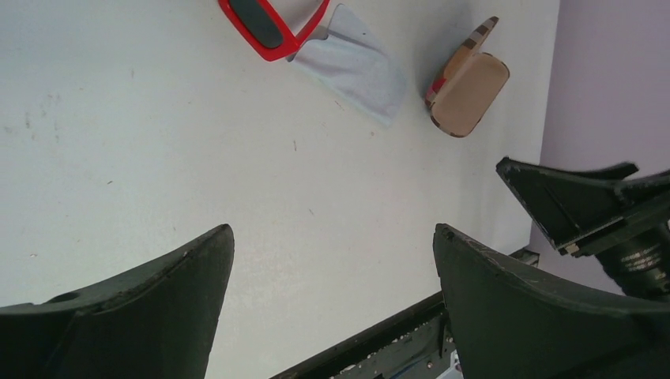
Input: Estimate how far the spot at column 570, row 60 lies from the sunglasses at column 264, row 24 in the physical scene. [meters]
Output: 0.728 m.
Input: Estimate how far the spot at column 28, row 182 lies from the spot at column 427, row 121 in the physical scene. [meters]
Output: 0.403 m.
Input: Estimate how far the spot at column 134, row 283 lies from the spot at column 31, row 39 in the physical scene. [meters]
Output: 0.202 m.
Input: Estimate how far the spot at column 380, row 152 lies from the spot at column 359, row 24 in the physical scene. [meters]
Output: 0.141 m.
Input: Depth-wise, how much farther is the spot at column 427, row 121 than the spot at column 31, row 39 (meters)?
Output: 0.255 m.
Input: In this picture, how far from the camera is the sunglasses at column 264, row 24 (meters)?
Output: 0.255 m.
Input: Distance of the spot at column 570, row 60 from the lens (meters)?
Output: 0.710 m.
